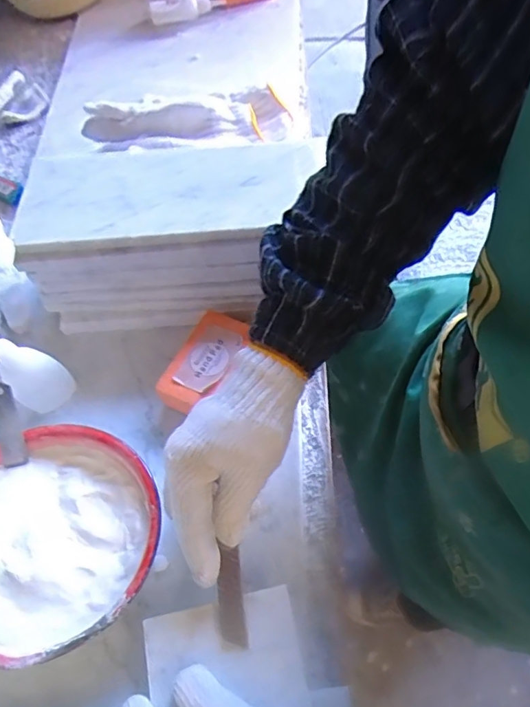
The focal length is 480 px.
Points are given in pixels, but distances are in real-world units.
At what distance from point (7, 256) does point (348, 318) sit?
0.39m

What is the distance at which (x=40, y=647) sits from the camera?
0.972 ft

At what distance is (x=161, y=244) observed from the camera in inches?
17.01

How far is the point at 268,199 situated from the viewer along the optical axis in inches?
17.09

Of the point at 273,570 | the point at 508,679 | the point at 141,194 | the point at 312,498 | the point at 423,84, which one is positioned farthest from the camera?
the point at 508,679

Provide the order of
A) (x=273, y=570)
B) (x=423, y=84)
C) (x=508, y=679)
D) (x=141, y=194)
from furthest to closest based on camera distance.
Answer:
(x=508, y=679) → (x=141, y=194) → (x=273, y=570) → (x=423, y=84)

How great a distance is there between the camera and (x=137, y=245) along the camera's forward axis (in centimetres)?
43.4

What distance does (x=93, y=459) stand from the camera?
386 mm

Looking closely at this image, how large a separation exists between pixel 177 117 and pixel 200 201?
0.18 meters

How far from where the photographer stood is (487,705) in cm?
83.1

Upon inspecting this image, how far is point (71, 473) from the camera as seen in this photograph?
381 mm

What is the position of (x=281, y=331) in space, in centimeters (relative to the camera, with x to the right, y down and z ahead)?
(1.4, -0.9, 31.2)

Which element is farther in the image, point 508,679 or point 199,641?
point 508,679

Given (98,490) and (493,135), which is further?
(98,490)

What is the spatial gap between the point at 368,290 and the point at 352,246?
0.03m

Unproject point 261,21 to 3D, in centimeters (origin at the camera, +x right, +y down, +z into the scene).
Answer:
(1.0, -43.0, 77.6)

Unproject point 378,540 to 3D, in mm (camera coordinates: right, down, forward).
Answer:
(143, 237, 542)

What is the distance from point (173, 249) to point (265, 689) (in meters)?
0.34

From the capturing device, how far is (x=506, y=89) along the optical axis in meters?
0.27

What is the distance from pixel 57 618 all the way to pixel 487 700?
99.3 centimetres

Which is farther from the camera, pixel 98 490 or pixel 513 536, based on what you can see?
pixel 98 490

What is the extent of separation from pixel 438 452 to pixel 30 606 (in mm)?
315

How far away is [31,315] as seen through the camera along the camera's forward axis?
0.51m
